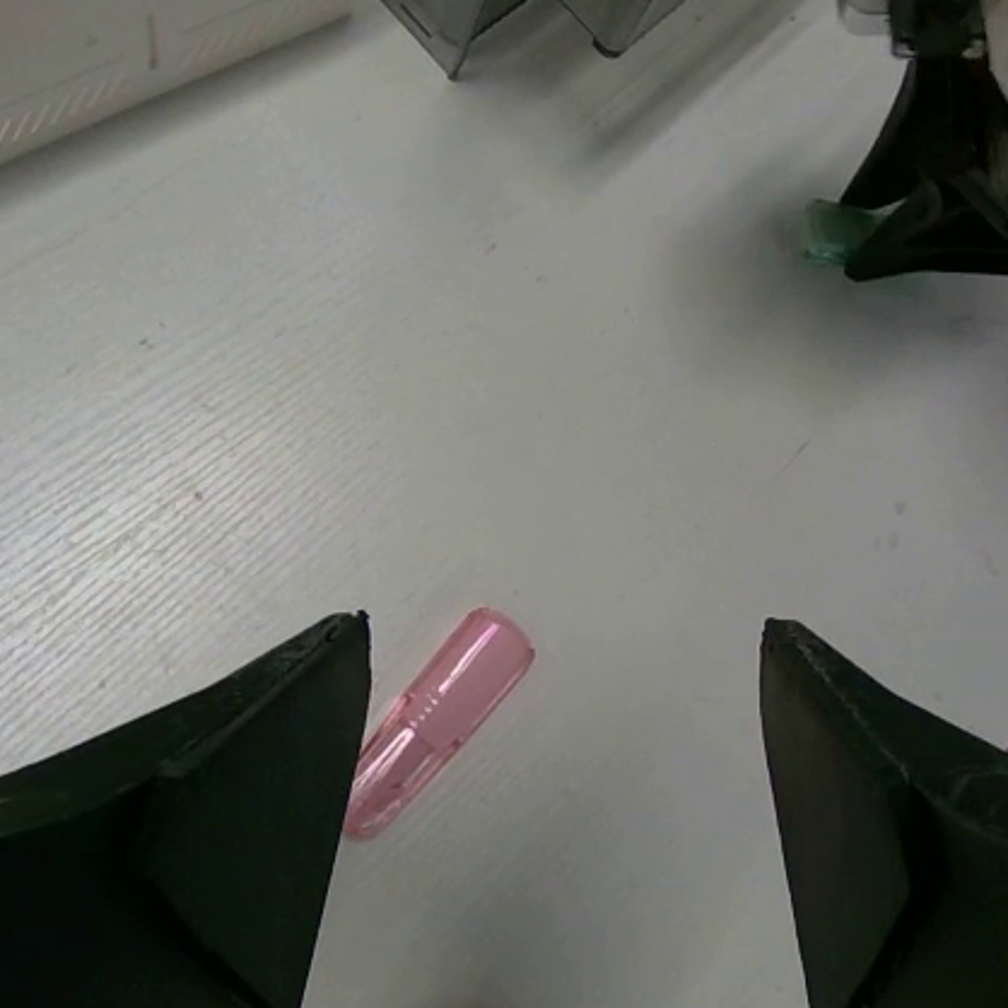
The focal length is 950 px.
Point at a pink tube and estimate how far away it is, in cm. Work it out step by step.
Pixel: (442, 719)
Opposite edges: (396, 699), (457, 751)
Size in the image = sqrt((457 - 396)^2 + (751 - 699)^2) = 80 px
True size ≈ 2.8 cm
Distance from the camera = focal length * true size / size in the image = 950 * 2.8 / 80 = 33.2 cm
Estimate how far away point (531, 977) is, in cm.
31.6
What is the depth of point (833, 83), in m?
0.443
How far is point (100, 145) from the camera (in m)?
0.316
